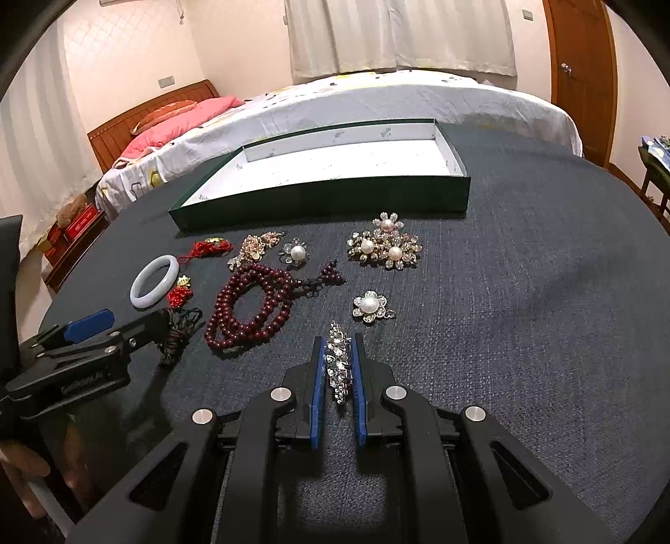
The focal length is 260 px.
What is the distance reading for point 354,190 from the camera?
0.201 m

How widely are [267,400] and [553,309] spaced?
0.538 feet

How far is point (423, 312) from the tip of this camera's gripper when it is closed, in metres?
0.052

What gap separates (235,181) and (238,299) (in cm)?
25.2

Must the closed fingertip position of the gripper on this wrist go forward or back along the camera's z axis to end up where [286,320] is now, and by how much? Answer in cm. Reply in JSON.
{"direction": "forward", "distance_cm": 2.7}

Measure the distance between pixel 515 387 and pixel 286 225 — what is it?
0.217 metres

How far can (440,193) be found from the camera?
18.7cm

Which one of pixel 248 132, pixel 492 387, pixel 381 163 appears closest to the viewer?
pixel 492 387

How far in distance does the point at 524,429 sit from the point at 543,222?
177 mm

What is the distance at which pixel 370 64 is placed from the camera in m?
1.315

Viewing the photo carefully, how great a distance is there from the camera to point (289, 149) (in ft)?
1.241

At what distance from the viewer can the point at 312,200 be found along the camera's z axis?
0.708 ft

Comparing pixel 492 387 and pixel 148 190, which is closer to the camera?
pixel 492 387

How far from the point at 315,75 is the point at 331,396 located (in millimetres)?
2092

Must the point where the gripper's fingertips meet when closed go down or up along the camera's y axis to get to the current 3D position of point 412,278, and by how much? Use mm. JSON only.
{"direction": "up", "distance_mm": 38}

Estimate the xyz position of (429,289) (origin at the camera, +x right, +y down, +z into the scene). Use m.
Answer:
(0.056, 0.006, 0.151)

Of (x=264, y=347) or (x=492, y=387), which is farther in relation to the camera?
(x=264, y=347)

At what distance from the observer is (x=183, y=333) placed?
158mm

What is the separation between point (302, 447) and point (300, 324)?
0.093m

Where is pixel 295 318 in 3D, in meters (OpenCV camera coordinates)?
(-0.027, 0.023, 0.156)

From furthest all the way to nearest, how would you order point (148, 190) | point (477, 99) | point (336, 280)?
point (148, 190)
point (477, 99)
point (336, 280)

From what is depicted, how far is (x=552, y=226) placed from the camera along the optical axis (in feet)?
0.539

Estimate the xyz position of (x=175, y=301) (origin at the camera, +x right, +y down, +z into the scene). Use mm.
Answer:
(-136, 17, 183)

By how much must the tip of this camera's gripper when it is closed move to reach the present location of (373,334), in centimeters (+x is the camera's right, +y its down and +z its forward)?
(1.8, -0.7, 0.9)

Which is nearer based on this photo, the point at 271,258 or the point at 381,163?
the point at 271,258

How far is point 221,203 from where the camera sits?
0.763 feet

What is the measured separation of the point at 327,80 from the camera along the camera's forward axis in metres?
1.244
